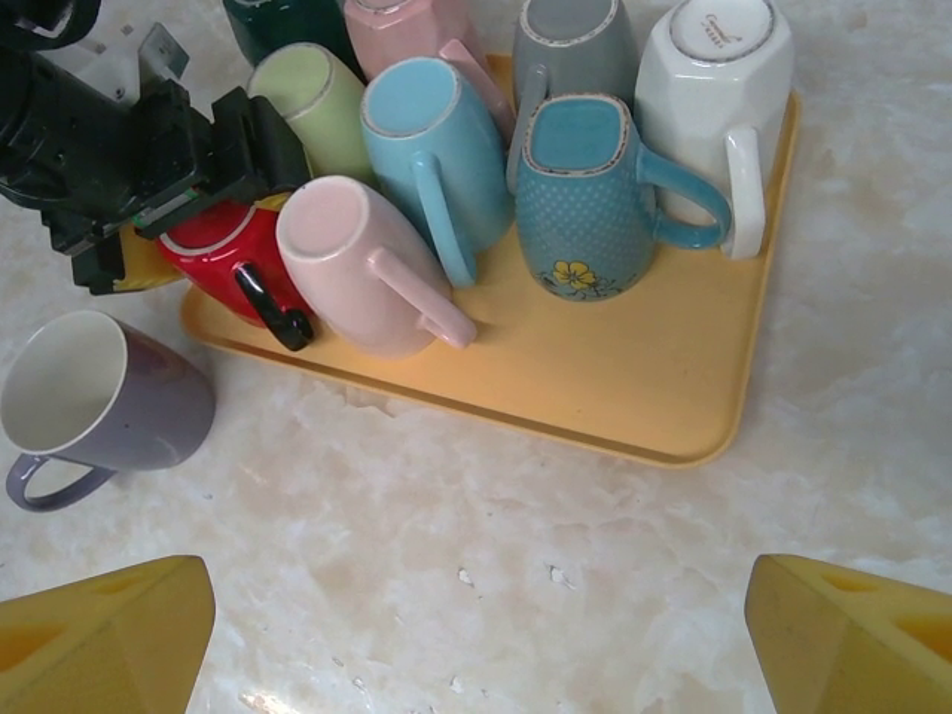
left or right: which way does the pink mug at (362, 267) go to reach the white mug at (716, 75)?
right

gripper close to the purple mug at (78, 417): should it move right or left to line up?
left

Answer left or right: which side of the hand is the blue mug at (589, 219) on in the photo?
right

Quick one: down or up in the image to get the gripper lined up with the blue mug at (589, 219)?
up

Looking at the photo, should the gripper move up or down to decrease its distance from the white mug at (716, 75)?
up

